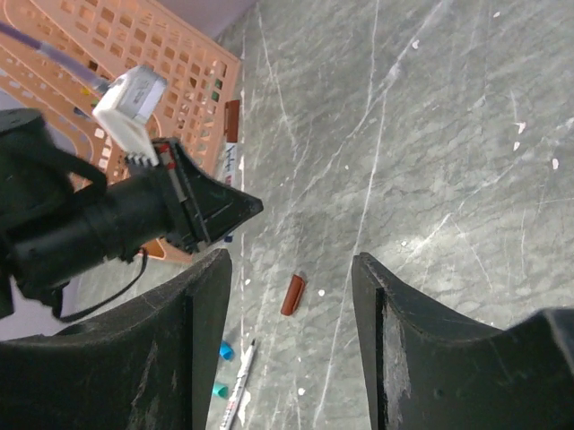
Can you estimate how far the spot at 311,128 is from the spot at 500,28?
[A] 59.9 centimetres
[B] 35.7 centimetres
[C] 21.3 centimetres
C

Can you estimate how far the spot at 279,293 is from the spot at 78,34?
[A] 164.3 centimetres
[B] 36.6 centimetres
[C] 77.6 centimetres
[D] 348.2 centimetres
B

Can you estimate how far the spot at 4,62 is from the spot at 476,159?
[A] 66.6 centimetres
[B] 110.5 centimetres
A

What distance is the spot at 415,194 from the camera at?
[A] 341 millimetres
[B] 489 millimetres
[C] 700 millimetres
A

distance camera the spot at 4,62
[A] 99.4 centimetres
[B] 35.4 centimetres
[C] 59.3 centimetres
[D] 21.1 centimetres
C

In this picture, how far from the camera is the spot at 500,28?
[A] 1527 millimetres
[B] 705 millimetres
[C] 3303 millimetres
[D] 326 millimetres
D

